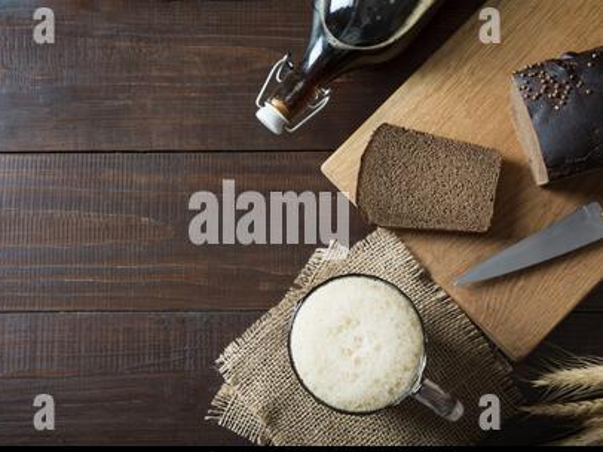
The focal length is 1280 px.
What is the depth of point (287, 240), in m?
0.950
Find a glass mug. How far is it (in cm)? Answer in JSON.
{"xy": [363, 348], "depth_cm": 86.2}
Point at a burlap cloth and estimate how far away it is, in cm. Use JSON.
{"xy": [407, 423], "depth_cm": 92.4}
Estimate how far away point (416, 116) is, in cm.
91.9
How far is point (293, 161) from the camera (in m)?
0.952
